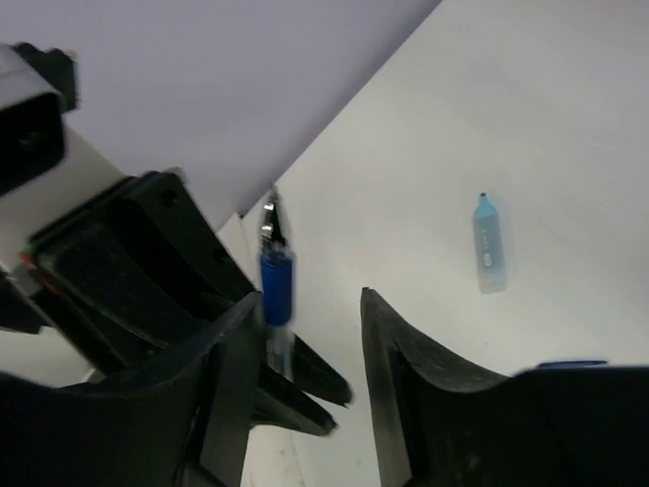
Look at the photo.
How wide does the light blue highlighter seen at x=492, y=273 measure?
2.2 centimeters
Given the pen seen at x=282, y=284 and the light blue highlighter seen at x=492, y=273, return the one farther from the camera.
the light blue highlighter
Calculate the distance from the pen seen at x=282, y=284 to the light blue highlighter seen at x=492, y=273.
27.4 centimeters
